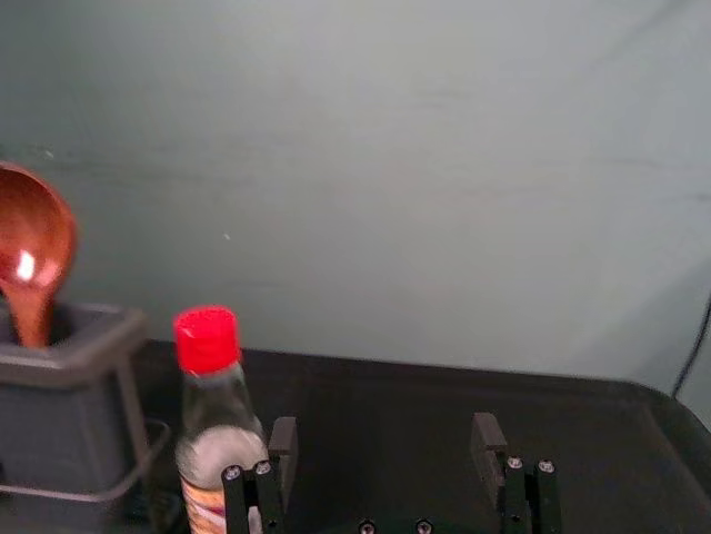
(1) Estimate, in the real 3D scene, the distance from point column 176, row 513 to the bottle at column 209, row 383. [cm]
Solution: Best guess: 14.6 cm.
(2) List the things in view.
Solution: Wooden spoon, grey container, red-capped bottle, black surface, cable, wall, gripper jaws
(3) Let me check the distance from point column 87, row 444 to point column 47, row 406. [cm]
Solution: Approximately 2.8 cm.
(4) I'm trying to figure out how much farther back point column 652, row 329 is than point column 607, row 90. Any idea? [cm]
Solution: 12.7 cm farther.
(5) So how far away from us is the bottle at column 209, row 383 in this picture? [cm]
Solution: The depth is 22.4 cm.
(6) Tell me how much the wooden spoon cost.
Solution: I can't tell the wooden spoon's price from a photo.
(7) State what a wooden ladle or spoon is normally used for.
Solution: Stirring or serving food
